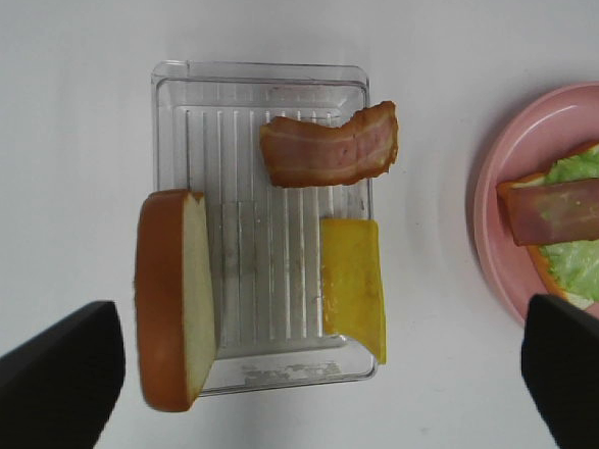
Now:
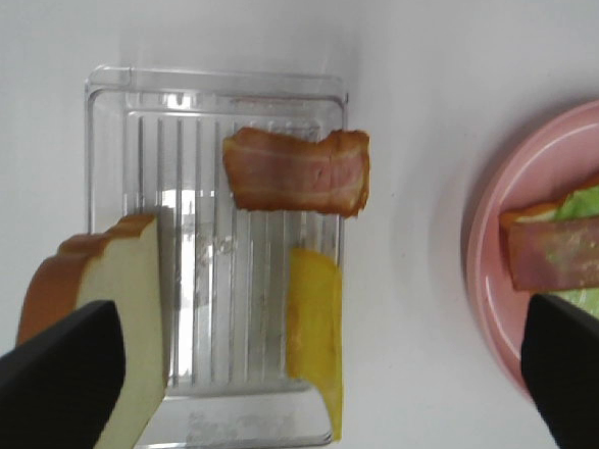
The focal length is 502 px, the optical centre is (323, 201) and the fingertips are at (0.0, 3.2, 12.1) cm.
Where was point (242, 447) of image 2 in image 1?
[295, 384]
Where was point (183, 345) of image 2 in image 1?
[230, 309]
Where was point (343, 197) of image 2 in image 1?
[372, 161]
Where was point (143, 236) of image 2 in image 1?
[200, 204]
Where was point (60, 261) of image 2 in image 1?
[162, 199]
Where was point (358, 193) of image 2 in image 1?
[388, 152]
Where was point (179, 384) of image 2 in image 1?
[228, 344]
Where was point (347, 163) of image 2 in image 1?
[374, 132]
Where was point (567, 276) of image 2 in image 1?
[560, 230]
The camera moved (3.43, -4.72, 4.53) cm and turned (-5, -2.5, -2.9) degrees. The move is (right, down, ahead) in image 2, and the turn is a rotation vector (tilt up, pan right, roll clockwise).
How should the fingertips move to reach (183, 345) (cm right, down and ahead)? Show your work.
In image 1: (230, 309)
Lens distortion: small
With the camera's turn undone = (230, 309) rotated by (5, 2.5, 2.9) degrees = (250, 259)
Disparity in y = 259 − 345 = -86 px
Pixels from centre = 259 − 201 = 58 px
Depth = (focal length × move down − pixels from centre × move ahead) ÷ disparity = (502 × (-4.72) − 58 × 4.53) ÷ (-86) = (-2369.44 − 262.74) ÷ (-86) = -2632.18 ÷ (-86) = 30.6 cm
Right of the camera = (x − centre x) × depth ÷ focal length = (183 − 323) × 30.6 ÷ 502 = -8.5 cm
Down from the camera = (y − centre y) × depth ÷ focal length = (345 − 201) × 30.6 ÷ 502 = 8.8 cm
From the fingertips = (right, down, depth) − fingertips = (-8.5, 8.8, 30.6) − (0.0, 3.2, 12.1) = (-8.5, 5.6, 18.5) cm
Would the fingertips close on that exact spot? no
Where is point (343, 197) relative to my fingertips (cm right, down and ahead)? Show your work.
In image 1: (372, 161)
Lens distortion: small
With the camera's turn undone = (372, 161) rotated by (5, 2.5, 2.9) degrees = (398, 119)
Disparity in y = 119 − 197 = -78 px
Pixels from centre = 119 − 201 = -82 px
Depth = (focal length × move down − pixels from centre × move ahead) ÷ disparity = (502 × (-4.72) − (-82) × 4.53) ÷ (-78) = (-2369.44 − (-371.46)) ÷ (-78) = -1997.98 ÷ (-78) = 25.6 cm
Right of the camera = (x − centre x) × depth ÷ focal length = (343 − 323) × 25.6 ÷ 502 = 1.0 cm
Down from the camera = (y − centre y) × depth ÷ focal length = (197 − 201) × 25.6 ÷ 502 = -0.2 cm
From the fingertips = (right, down, depth) − fingertips = (1.0, -0.2, 25.6) − (0.0, 3.2, 12.1) = (1.0, -3.4, 13.5) cm
Would the fingertips close on that exact spot? no
